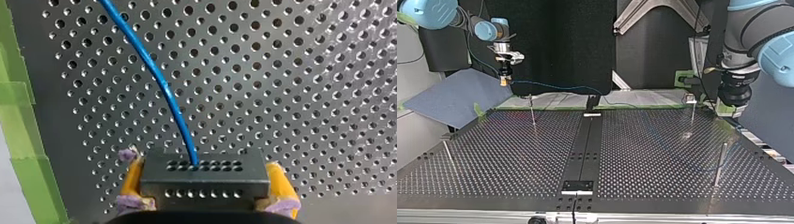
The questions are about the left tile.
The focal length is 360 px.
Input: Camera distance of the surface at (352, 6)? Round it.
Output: Somewhere near 0.33 m.
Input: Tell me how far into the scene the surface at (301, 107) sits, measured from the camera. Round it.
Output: It's 0.38 m away.
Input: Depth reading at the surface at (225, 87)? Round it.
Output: It's about 0.37 m away.
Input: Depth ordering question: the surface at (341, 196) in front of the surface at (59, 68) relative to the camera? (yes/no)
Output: no
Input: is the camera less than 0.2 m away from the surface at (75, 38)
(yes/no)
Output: no
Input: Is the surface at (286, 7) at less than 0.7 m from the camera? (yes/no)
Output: yes
